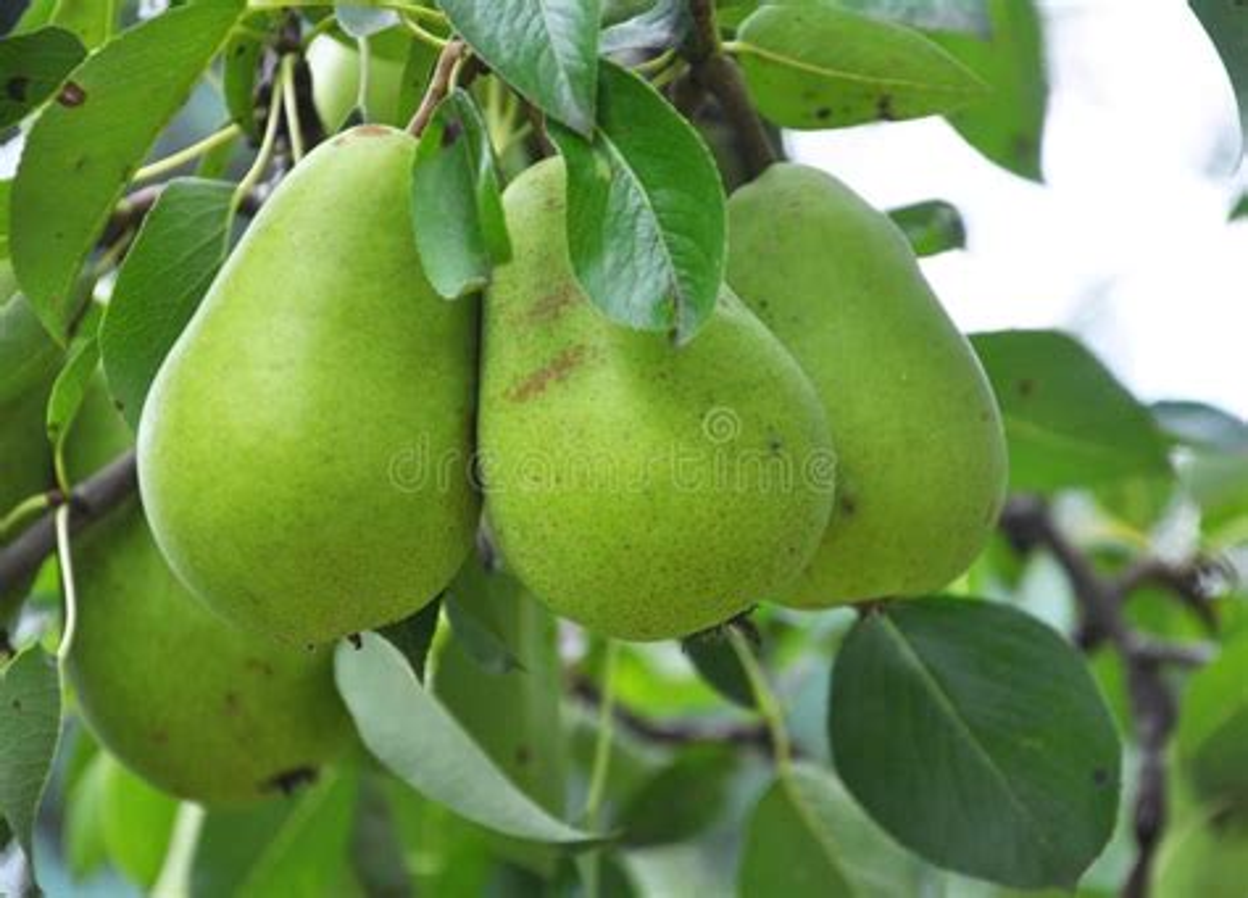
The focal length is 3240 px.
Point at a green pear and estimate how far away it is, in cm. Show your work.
Position in the image: (319, 412)
Edge pixels: (288, 638), (362, 127)
Size in the image = √((362 - 288)² + (638 - 127)²) = 516 px
Physical size ≈ 10.3 cm
Distance = focal length · physical size / size in the image = 3240 · 10.3 / 516 = 64.7 cm
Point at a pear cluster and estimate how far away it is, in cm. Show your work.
Position in the image: (559, 420)
Edge pixels: (148, 412), (993, 420)
Size in the image = √((993 - 148)² + (420 - 412)²) = 845 px
Physical size ≈ 16.9 cm
Distance = focal length · physical size / size in the image = 3240 · 16.9 / 845 = 64.8 cm
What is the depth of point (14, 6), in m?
0.81
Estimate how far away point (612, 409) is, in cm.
63.1
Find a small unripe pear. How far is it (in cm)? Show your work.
Position in the image: (638, 446)
Edge pixels: (506, 193), (754, 599)
Size in the image = √((754 - 506)² + (599 - 193)²) = 476 px
Physical size ≈ 9.3 cm
Distance = focal length · physical size / size in the image = 3240 · 9.3 / 476 = 63.3 cm
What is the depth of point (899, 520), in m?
0.70
